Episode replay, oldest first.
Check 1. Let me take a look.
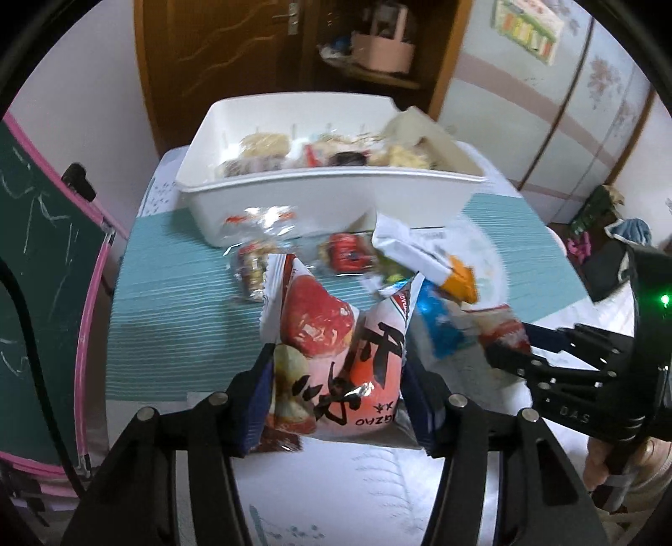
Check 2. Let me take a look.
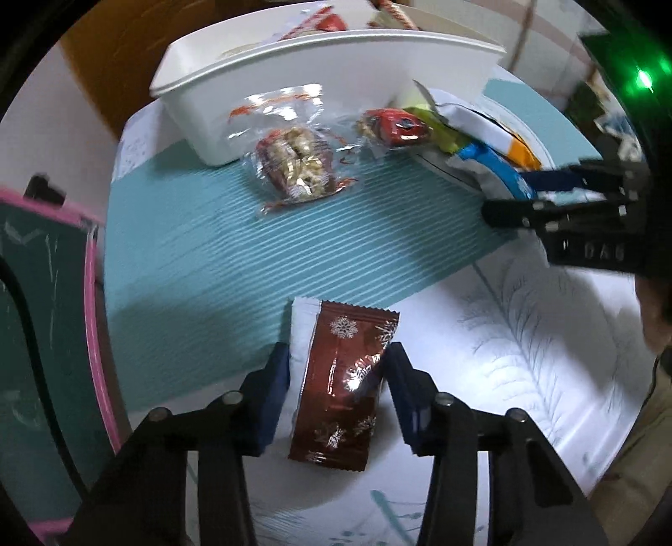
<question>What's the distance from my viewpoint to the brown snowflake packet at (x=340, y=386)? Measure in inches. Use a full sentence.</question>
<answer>The distance from the camera to the brown snowflake packet at (x=340, y=386) is 4.4 inches.</answer>
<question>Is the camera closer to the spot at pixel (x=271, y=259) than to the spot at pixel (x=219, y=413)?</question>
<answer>No.</answer>
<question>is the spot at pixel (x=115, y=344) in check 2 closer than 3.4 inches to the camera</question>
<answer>No.</answer>
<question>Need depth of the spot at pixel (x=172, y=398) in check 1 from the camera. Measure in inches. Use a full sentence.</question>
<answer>Measured from the camera, the spot at pixel (x=172, y=398) in check 1 is 6.4 inches away.</answer>
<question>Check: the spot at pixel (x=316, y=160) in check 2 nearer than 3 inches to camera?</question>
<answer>No.</answer>
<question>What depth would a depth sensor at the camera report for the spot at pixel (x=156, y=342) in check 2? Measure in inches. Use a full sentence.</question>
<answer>From where the picture was taken, the spot at pixel (x=156, y=342) in check 2 is about 5.1 inches away.</answer>
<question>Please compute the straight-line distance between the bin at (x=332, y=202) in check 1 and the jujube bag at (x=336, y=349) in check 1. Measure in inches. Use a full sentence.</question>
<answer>Measured point to point, the bin at (x=332, y=202) in check 1 and the jujube bag at (x=336, y=349) in check 1 are 6.4 inches apart.</answer>
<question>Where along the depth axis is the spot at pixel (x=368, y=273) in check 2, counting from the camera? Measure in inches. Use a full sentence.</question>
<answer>Looking through the camera, the spot at pixel (x=368, y=273) in check 2 is about 5.6 inches away.</answer>
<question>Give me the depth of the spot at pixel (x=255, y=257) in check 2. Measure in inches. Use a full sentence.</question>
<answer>From where the picture was taken, the spot at pixel (x=255, y=257) in check 2 is about 5.8 inches away.</answer>
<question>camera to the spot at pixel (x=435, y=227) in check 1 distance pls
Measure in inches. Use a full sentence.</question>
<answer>The spot at pixel (x=435, y=227) in check 1 is at a depth of 11.7 inches.</answer>
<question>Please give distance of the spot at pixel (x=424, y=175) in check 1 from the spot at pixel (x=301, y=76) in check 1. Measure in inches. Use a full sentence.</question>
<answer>The vector from the spot at pixel (x=424, y=175) in check 1 to the spot at pixel (x=301, y=76) in check 1 has a length of 49.9 inches.</answer>
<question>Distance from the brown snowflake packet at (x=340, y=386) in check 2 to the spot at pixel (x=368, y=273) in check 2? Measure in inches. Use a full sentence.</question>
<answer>Measured in 3D, the distance from the spot at pixel (x=368, y=273) in check 2 to the brown snowflake packet at (x=340, y=386) in check 2 is 2.5 inches.</answer>
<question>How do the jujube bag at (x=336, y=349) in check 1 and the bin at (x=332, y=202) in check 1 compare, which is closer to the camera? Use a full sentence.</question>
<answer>Weighing the jujube bag at (x=336, y=349) in check 1 against the bin at (x=332, y=202) in check 1 for camera distance, the nearer is the jujube bag.</answer>
